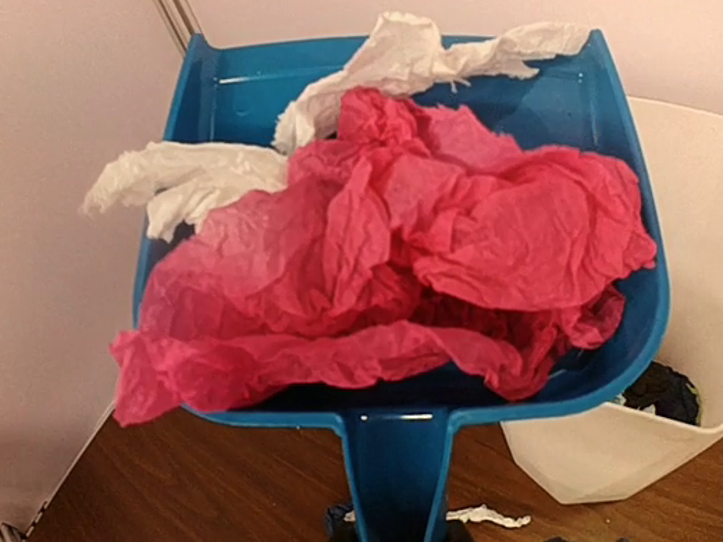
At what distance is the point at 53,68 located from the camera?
18.19 inches

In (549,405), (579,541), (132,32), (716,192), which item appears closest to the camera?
(549,405)

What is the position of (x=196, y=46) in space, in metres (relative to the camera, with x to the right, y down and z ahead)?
(-0.049, -0.065, 0.122)

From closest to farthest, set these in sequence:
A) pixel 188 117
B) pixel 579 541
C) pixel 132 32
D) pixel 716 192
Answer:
pixel 188 117 < pixel 716 192 < pixel 579 541 < pixel 132 32

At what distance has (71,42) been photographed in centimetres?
46.9

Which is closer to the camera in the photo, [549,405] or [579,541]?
[549,405]

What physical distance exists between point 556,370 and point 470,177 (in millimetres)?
51

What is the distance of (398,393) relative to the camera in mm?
100

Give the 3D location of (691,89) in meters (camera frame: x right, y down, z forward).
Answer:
(0.266, -0.153, 0.299)

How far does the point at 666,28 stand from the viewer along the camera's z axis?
0.279 meters

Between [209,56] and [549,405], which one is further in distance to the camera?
[209,56]

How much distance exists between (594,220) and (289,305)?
0.193 ft

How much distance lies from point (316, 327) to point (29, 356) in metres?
0.628

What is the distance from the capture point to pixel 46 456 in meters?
0.551

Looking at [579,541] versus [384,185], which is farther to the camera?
[579,541]

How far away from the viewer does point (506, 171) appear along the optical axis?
0.083m

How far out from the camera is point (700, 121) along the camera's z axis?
23.6 cm

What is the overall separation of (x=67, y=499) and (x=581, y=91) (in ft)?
2.357

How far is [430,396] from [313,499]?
405mm

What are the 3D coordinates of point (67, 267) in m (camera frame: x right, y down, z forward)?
(-0.394, -0.009, 0.549)

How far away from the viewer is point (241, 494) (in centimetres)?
46.5

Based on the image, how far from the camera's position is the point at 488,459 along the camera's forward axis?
41.9 cm

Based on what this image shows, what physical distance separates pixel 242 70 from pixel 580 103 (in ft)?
0.322
